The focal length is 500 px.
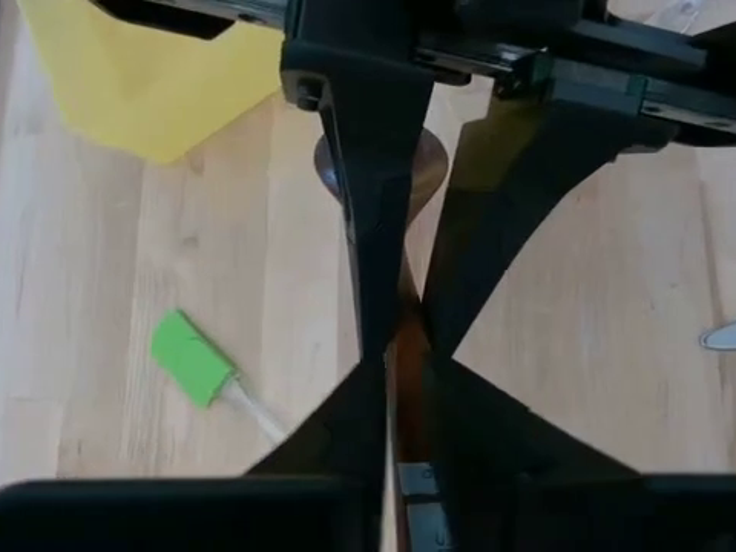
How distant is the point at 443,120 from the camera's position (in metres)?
0.29

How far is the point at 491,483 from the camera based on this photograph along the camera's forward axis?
0.07 m

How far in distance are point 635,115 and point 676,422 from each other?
192 millimetres

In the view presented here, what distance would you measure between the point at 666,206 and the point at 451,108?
4.91 inches

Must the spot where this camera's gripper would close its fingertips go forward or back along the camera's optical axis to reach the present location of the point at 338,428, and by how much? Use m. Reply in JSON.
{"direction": "back", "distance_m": 0.040}

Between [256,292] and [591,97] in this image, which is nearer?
[591,97]

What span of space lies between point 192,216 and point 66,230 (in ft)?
0.34

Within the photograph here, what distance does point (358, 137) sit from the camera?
10.4cm

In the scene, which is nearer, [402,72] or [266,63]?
[402,72]

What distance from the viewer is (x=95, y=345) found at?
1.050 feet

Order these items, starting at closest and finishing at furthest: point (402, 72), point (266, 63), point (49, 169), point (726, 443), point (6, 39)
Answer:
1. point (402, 72)
2. point (726, 443)
3. point (266, 63)
4. point (49, 169)
5. point (6, 39)

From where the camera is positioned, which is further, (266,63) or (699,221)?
(266,63)

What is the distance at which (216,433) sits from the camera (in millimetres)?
289

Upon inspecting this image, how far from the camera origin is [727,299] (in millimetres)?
239

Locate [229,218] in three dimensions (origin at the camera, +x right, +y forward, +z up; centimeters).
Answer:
(-8.8, 31.2, 3.6)

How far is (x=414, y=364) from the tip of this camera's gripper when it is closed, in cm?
0.6

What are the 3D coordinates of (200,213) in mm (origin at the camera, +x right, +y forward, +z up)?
(-109, 318, 40)

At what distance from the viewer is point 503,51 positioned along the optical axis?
0.11m

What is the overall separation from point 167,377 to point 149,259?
0.08 meters

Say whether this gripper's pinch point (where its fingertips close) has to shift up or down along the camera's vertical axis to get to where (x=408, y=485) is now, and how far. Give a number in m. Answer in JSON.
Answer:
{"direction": "down", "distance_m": 0.019}

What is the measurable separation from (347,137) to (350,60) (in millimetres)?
15

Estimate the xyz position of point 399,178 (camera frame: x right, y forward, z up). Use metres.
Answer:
(0.007, 0.109, 0.021)

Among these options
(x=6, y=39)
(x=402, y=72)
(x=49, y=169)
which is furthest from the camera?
(x=6, y=39)

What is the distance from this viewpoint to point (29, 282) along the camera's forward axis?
0.34m

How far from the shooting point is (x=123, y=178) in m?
0.34

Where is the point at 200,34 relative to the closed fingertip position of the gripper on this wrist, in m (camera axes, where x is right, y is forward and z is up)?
(-0.054, 0.029, 0.088)

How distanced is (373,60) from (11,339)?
36.1cm
